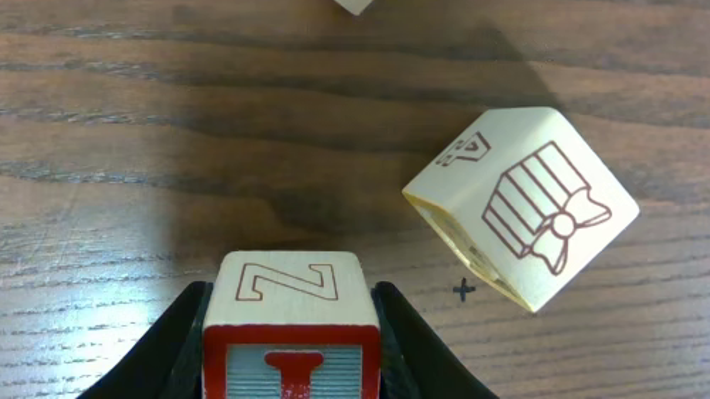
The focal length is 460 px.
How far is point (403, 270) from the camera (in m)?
0.12
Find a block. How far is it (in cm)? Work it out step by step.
Position in the image: (519, 195)
Endpoints: (462, 135), (585, 265)
Span in pixels = √((585 - 462)² + (265 - 135)²) = 179 px
True span ≈ 3.7 cm
Depth = focal length · true span / span in pixels = 460 · 3.7 / 179 = 9.5 cm
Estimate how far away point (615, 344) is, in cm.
12.5
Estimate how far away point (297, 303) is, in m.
0.08
